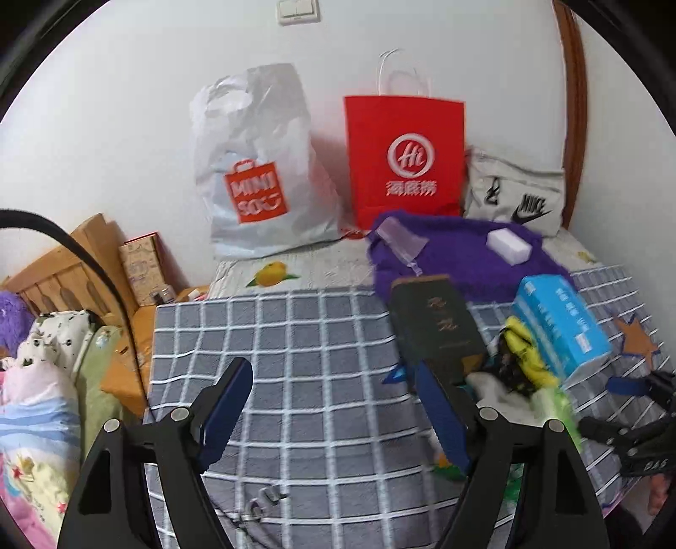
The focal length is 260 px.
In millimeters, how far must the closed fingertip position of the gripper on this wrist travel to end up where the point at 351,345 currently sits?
177

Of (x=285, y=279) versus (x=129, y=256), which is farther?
(x=129, y=256)

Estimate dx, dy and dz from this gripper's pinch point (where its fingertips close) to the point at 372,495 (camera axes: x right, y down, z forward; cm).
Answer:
(3.5, 14.1, 4.4)

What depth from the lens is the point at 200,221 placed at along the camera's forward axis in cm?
61.6

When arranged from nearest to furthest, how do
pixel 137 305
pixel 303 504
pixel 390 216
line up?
pixel 303 504 → pixel 390 216 → pixel 137 305

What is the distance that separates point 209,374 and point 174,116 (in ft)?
1.943

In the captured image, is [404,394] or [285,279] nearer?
[404,394]

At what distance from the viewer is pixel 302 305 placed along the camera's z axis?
34.5 cm

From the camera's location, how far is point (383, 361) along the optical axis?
0.930 ft

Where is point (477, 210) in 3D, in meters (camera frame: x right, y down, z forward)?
(0.310, -0.179, 0.478)

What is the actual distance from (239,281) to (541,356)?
1.573 ft

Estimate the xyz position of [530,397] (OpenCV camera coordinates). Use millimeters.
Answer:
(203, 107, 195)

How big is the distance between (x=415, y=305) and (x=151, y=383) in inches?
14.31

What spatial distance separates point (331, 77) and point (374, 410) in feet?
1.995

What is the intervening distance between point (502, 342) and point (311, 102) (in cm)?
56.4

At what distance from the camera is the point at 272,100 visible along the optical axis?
0.930 feet

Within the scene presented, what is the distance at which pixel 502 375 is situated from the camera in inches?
8.61

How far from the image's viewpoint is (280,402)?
10.09 inches

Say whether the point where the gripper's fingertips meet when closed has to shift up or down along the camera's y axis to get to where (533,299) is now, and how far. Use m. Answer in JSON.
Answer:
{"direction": "up", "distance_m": 0.027}

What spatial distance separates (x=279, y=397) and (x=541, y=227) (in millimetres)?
652

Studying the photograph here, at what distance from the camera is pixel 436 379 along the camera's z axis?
88 mm

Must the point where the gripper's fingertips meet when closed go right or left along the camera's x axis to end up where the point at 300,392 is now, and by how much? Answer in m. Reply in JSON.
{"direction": "left", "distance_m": 0.035}

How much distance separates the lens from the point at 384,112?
364mm

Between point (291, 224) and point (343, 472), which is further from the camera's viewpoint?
point (291, 224)

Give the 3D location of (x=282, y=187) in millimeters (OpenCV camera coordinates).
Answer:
(-78, -161, 365)

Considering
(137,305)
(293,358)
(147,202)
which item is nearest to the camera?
(293,358)

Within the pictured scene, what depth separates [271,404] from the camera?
0.254 m
